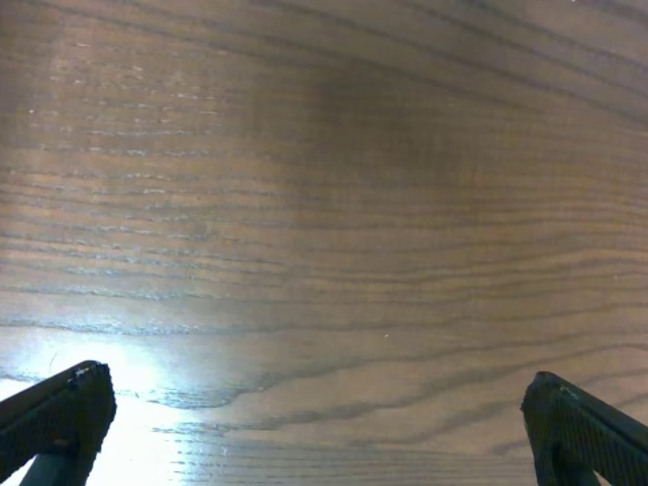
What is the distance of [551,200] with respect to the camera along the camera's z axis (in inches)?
9.75

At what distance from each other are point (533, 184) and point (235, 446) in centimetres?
21.5

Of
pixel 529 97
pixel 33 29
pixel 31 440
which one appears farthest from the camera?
pixel 529 97

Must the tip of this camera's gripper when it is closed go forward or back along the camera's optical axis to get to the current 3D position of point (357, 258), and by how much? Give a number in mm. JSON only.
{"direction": "forward", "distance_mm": 137}

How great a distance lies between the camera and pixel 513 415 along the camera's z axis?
25.0cm

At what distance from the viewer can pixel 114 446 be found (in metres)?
0.217

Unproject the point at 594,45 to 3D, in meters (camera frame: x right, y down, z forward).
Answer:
(0.153, -0.112, 0.247)

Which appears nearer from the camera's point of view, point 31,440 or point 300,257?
point 31,440

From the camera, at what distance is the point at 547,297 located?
250mm

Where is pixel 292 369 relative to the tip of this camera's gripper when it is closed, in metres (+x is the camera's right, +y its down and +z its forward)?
(-0.014, 0.032, 0.134)

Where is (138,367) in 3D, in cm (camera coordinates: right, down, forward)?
(-9.3, 6.3, 21.7)

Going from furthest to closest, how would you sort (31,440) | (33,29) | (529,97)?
(529,97) → (33,29) → (31,440)

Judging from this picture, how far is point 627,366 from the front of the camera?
10.25 inches

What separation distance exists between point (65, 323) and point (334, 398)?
0.141 meters

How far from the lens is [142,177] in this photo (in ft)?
0.700

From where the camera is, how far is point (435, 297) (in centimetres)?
24.0

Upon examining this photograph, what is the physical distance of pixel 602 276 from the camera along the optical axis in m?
0.255

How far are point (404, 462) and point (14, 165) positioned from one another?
9.89 inches

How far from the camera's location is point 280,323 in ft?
0.745

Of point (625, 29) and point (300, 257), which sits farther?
point (625, 29)

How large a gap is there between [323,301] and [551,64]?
18.2 cm

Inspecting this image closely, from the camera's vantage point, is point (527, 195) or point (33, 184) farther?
point (527, 195)

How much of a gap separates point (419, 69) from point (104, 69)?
159 millimetres

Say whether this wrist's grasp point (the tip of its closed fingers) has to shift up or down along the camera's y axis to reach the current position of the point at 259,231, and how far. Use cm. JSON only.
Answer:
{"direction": "up", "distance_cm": 4.0}

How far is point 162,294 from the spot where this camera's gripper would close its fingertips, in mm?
146

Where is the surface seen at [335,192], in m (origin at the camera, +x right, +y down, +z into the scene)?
(0.006, -0.026, 0.228)
